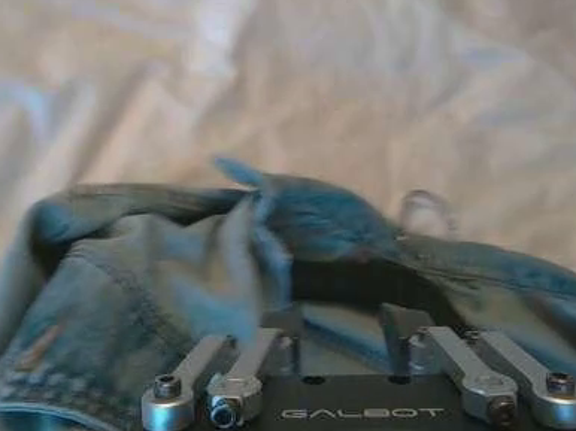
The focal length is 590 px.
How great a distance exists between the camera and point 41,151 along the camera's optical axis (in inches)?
15.10

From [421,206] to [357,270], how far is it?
0.423ft

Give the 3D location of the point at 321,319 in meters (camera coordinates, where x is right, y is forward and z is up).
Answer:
(0.023, 0.407, -0.071)

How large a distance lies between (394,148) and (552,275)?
0.612ft

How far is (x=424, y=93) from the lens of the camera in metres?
0.640

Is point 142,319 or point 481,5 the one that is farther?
point 481,5

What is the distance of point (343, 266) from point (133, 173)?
16.2cm

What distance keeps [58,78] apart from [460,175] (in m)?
0.386

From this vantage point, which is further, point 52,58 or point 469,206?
point 469,206

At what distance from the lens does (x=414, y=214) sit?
518 millimetres

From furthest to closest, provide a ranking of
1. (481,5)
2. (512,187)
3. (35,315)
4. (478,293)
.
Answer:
(481,5)
(512,187)
(478,293)
(35,315)

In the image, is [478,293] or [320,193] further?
[478,293]

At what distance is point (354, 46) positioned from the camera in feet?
1.984

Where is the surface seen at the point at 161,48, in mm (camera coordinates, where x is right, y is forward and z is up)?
(-104, 484, 138)

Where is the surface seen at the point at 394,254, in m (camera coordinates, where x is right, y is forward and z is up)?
(0.084, 0.459, -0.030)

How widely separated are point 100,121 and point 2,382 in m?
0.213

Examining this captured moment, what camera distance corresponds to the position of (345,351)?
41.7 cm

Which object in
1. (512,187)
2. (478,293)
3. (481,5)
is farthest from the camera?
(481,5)

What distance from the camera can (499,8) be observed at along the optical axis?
2.652ft

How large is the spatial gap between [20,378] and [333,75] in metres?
0.414

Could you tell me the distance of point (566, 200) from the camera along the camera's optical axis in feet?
2.133

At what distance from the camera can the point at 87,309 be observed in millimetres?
286

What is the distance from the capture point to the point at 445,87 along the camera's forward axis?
0.657 meters
